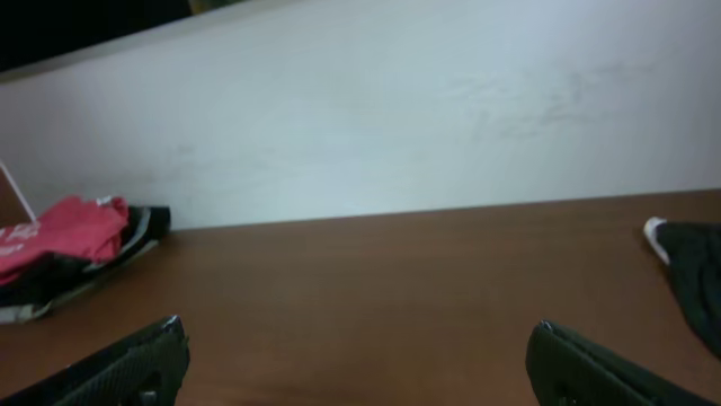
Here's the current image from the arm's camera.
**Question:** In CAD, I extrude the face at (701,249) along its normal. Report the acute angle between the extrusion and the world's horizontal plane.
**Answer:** ~80°.

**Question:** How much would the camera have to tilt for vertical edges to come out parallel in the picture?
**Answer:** ~22°.

